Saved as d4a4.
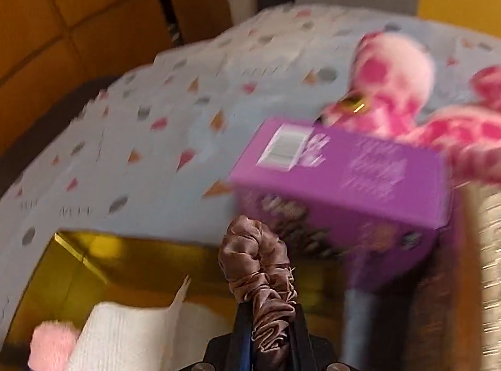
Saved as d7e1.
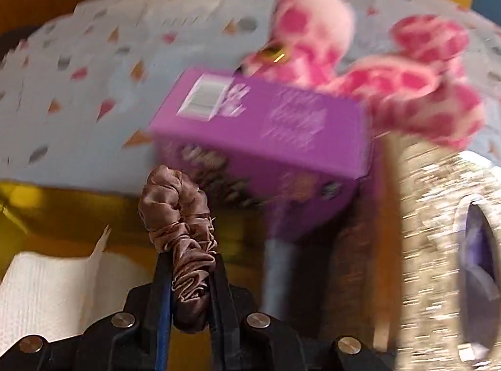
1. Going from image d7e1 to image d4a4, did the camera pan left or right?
left
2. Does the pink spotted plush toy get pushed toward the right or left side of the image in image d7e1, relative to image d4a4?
left
